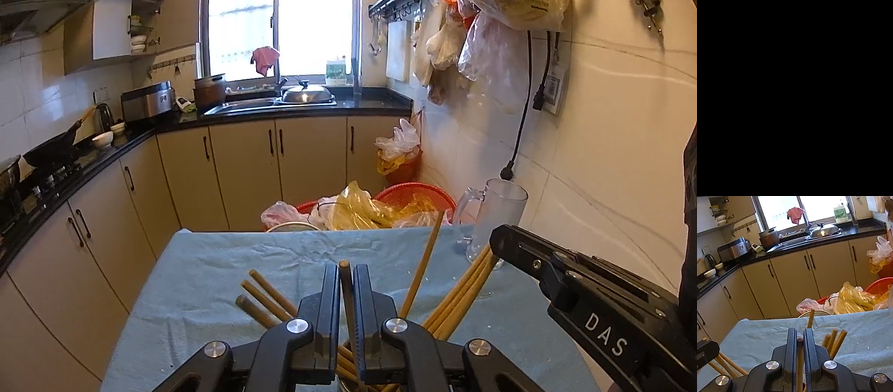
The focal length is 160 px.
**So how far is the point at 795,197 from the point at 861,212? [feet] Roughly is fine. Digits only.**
3

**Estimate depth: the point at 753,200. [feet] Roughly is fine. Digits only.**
6

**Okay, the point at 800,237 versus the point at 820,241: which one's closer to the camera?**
point at 820,241

